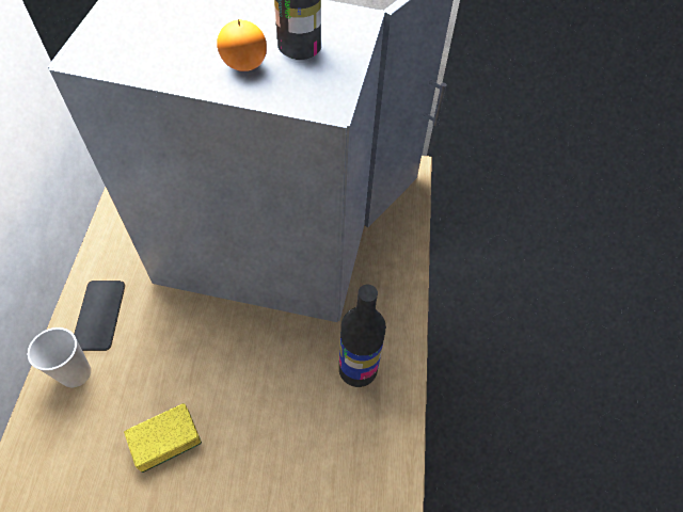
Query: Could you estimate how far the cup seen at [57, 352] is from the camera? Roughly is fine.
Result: 1105 mm
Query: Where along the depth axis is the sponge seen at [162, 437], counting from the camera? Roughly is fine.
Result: 1035 mm
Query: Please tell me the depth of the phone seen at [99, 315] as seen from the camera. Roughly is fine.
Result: 1193 mm
